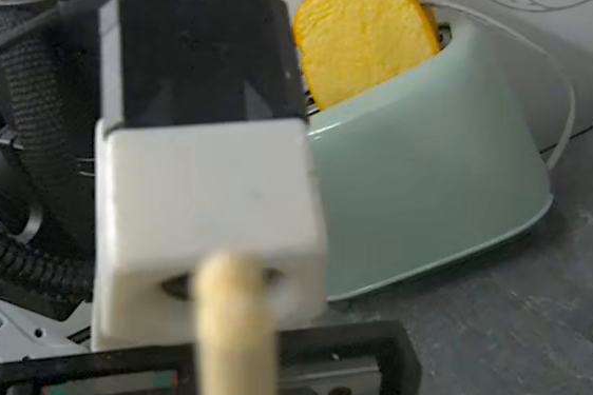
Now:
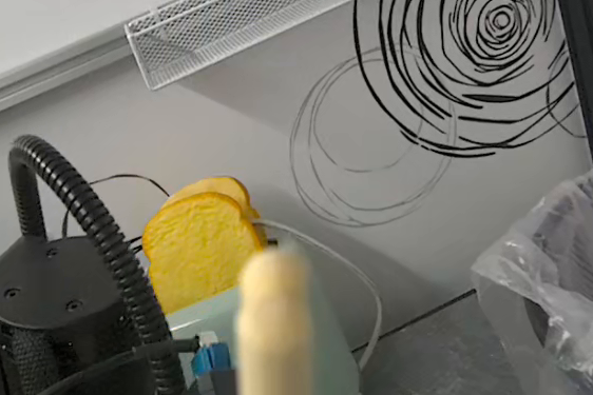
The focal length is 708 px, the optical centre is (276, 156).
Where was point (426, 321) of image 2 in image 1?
out of view
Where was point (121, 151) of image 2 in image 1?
out of view
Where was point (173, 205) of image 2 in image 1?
out of view
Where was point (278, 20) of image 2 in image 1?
out of view
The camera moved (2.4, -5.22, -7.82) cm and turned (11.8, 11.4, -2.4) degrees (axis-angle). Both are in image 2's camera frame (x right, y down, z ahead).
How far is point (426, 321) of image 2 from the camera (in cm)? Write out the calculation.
Same point in image 1: out of view, so can't triangulate
Depth ≈ 77.5 cm
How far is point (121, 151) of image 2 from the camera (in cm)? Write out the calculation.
Same point in image 1: out of view, so can't triangulate
Depth ≈ 74.1 cm
